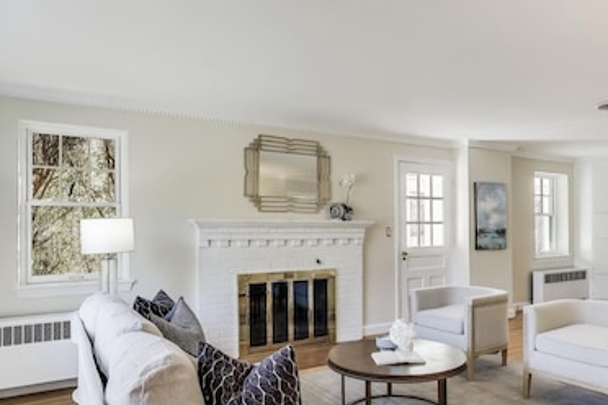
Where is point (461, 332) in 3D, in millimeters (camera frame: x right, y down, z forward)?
(1371, 1124, 3933)

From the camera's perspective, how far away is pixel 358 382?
3790 mm

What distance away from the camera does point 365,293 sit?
5.44 meters

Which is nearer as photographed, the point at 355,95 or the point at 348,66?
the point at 348,66

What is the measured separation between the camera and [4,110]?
4069 mm

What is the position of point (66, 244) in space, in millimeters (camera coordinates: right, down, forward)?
(-1963, 368, 4244)

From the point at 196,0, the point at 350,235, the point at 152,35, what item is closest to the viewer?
the point at 196,0

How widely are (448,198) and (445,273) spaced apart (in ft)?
3.22

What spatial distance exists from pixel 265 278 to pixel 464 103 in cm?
253

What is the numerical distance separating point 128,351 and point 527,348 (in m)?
2.84

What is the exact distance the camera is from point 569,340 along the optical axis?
10.1 feet

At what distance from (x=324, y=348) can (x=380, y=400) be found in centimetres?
165

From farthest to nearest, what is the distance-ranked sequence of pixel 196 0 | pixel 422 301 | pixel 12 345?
pixel 422 301, pixel 12 345, pixel 196 0

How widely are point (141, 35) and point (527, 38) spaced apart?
7.40 ft

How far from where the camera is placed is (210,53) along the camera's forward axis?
325cm

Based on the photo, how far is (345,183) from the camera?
5376 millimetres

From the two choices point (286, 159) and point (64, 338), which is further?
point (286, 159)

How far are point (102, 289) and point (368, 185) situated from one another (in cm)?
297

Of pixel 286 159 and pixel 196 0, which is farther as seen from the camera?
pixel 286 159

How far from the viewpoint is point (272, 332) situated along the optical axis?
15.9ft

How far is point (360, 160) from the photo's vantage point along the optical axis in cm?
551

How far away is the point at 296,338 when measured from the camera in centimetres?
499

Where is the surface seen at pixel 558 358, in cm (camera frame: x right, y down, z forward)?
(179, 109, 310)
